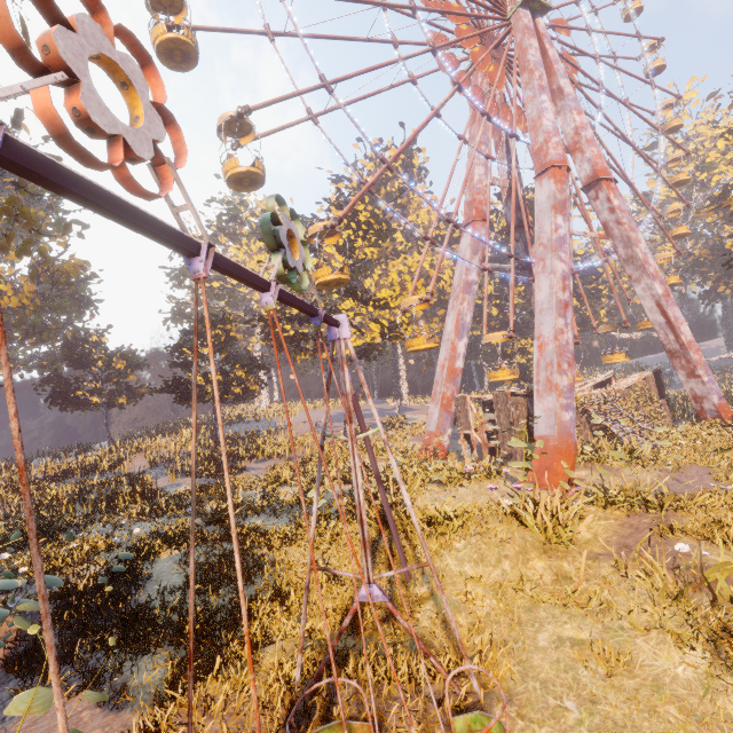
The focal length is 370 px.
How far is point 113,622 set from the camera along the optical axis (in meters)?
9.55

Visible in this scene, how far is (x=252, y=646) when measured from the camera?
6898 mm

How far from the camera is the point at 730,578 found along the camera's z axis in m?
6.81

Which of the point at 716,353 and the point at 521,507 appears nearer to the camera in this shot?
the point at 521,507

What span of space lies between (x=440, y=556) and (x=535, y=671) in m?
3.52

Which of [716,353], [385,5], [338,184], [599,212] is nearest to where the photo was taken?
[385,5]

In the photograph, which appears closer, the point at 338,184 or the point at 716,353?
the point at 338,184

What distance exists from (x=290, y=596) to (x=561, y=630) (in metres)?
6.56

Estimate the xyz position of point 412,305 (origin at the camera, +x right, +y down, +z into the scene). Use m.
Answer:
(2.42, -3.20, 19.12)

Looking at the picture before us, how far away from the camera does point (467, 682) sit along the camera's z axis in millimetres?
5824

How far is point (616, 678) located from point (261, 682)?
5771 millimetres

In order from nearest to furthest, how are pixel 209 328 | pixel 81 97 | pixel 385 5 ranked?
pixel 81 97, pixel 209 328, pixel 385 5

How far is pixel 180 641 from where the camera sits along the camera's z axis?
28.3 feet

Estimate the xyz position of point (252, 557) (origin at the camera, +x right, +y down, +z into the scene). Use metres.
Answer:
(-3.57, 5.98, 11.48)

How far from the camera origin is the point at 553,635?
21.9ft

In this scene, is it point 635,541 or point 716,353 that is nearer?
point 635,541

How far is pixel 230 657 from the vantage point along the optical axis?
6668 mm

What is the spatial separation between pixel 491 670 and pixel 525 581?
2908 mm

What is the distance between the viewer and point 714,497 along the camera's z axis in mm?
10445

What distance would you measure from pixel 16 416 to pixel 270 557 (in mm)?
11652

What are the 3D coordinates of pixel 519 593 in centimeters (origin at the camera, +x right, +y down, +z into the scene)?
(328, 488, 787)

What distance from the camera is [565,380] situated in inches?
619

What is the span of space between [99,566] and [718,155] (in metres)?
79.2
